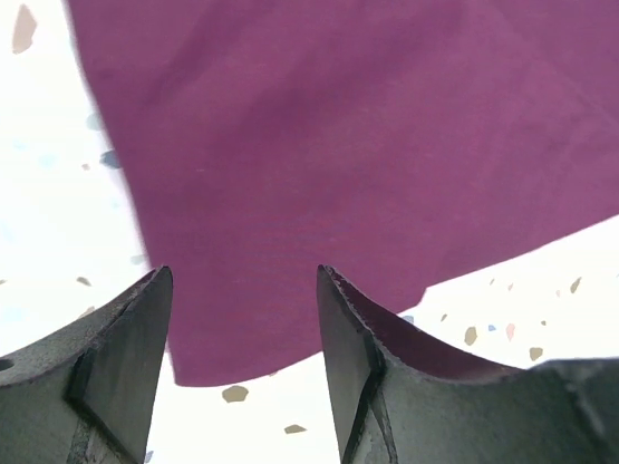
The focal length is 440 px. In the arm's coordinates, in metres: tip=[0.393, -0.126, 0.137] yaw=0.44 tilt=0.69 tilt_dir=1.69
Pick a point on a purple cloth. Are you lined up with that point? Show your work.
Purple cloth: at (381, 104)
Where the gripper would land, going straight down: (206, 209)
Gap right in the picture ≈ 0.109 m
Gap up in the picture ≈ 0.059 m
Picture right, in the arm's axes = (cos(yaw), sin(yaw)) = (cos(0.44), sin(0.44)) = (0.905, 0.426)
Picture up, in the arm's axes = (-sin(yaw), cos(yaw)) = (-0.426, 0.905)
Move = gap right × picture right + gap up × picture up = 0.109 × (0.905, 0.426) + 0.059 × (-0.426, 0.905) = (0.074, 0.100) m
Goal = tip + move = (0.393, -0.126) + (0.074, 0.100) = (0.467, -0.026) m
Distance to move = √(0.074² + 0.100²) = 0.124 m
Lined up (within 0.02 m)? 0.124 ≥ 0.02, so no
